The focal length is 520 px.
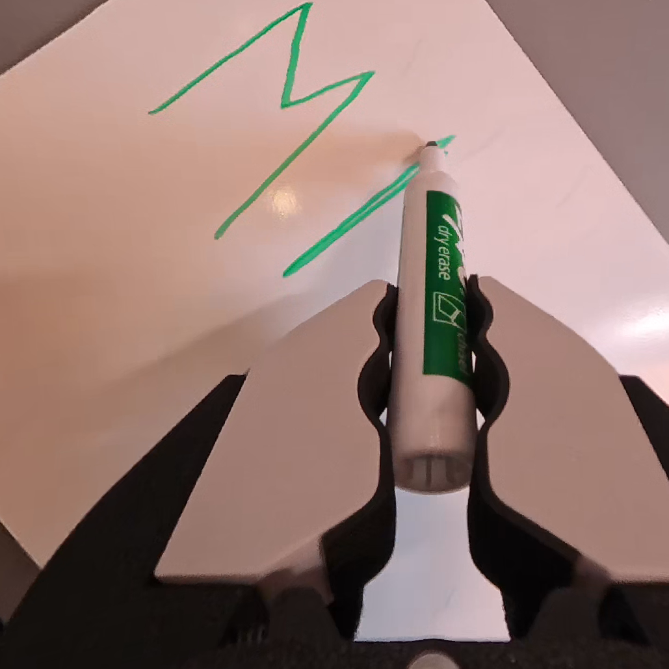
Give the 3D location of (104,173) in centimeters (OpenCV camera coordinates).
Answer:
(-7.2, -5.4, 18.8)

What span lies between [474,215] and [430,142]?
0.029 meters

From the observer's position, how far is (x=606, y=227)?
169 millimetres

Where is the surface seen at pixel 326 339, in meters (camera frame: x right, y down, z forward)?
(0.000, 0.000, 0.106)

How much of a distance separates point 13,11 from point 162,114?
58 mm

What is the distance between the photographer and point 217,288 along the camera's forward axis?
0.606 ft

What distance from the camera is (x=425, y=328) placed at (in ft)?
0.353

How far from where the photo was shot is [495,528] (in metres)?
0.068

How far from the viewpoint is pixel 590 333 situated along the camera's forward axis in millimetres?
171

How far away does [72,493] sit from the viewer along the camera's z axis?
0.190 metres

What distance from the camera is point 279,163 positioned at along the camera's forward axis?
18.2 cm

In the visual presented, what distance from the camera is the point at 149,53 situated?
0.611ft

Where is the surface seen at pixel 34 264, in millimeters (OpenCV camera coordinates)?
(-92, -24, 191)

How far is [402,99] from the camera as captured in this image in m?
0.177
